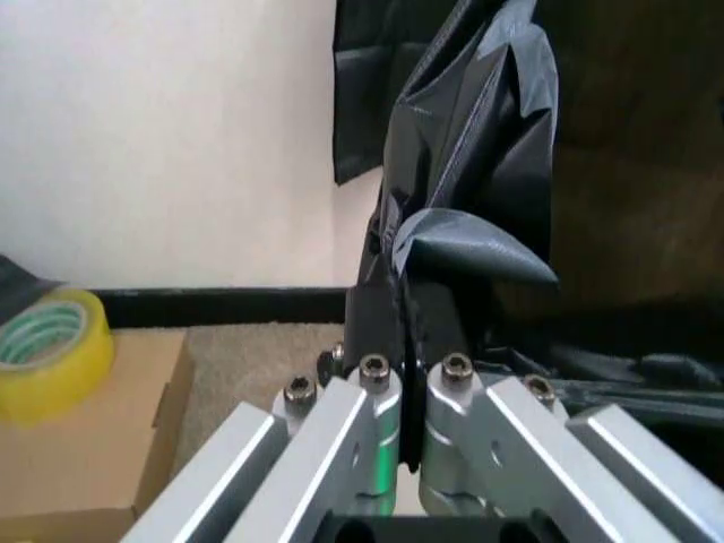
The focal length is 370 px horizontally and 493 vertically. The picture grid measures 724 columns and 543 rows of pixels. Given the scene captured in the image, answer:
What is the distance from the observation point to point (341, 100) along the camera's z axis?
1.398 ft

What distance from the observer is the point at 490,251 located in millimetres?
128

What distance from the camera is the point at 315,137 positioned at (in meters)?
0.492

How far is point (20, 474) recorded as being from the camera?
348mm

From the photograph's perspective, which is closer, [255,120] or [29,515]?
[29,515]

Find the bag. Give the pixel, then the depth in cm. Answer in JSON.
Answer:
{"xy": [470, 147], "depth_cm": 13.4}

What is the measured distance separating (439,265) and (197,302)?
0.531 meters

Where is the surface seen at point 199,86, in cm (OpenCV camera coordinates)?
(-19.5, -17.1, 44.1)

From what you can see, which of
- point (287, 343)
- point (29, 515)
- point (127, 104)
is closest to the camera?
point (29, 515)

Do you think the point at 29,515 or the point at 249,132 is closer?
the point at 29,515

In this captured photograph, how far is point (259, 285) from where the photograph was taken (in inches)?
22.93

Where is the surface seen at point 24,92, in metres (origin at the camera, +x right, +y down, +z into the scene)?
(-0.385, -0.156, 0.415)

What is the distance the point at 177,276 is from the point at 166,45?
248mm

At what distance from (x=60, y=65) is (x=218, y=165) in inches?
7.21

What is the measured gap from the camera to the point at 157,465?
40.0cm

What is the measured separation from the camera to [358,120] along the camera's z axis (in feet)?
1.503

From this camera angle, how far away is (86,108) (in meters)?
0.432

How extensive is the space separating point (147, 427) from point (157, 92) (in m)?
0.295
